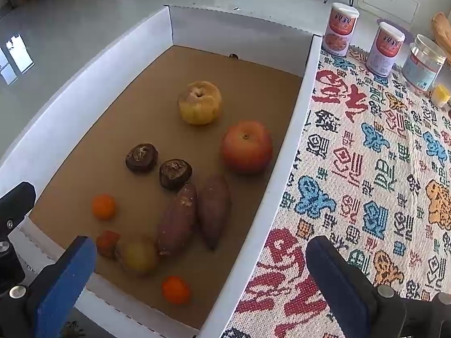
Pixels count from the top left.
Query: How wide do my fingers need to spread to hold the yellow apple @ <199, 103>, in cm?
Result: It measures about 6.1 cm.
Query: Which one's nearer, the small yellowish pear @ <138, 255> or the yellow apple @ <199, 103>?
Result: Closer: the small yellowish pear
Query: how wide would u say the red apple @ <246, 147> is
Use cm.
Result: 6.4 cm
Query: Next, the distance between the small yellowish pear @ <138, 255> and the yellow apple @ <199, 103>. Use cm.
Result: 20.8 cm
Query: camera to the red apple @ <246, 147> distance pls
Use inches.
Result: Depth: 11.3 in.
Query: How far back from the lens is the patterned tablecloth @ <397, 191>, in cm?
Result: 29.2 cm, roughly.
